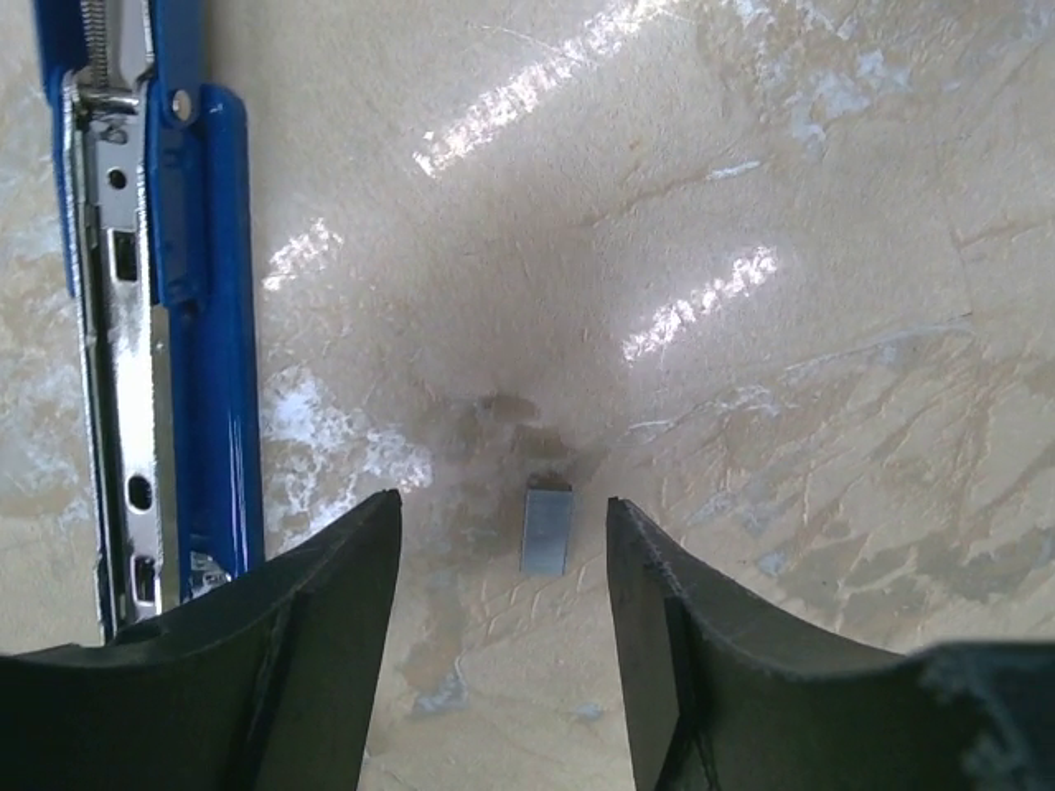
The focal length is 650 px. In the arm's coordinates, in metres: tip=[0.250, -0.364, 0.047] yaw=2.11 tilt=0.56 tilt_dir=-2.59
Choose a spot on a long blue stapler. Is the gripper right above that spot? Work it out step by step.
Long blue stapler: pixel (152, 157)
Going straight down, the gripper lands at: (507, 457)
Gap right in the picture ~ -0.071 m
Gap up in the picture ~ 0.075 m
Picture right, in the arm's axes = (cos(yaw), sin(yaw)) = (cos(2.11), sin(2.11)) = (-0.513, 0.858)
Picture up, in the arm's axes = (-sin(yaw), cos(yaw)) = (-0.858, -0.513)
Move = gap right * picture right + gap up * picture up = -0.071 * (-0.513, 0.858) + 0.075 * (-0.858, -0.513) = (-0.028, -0.099) m
New position = tip + move = (0.250, -0.364) + (-0.028, -0.099) = (0.222, -0.463) m
Length of the move = sqrt((-0.028)**2 + (-0.099)**2) = 0.103 m
Lined up (within 0.02 m)? 0.103 >= 0.02, so no
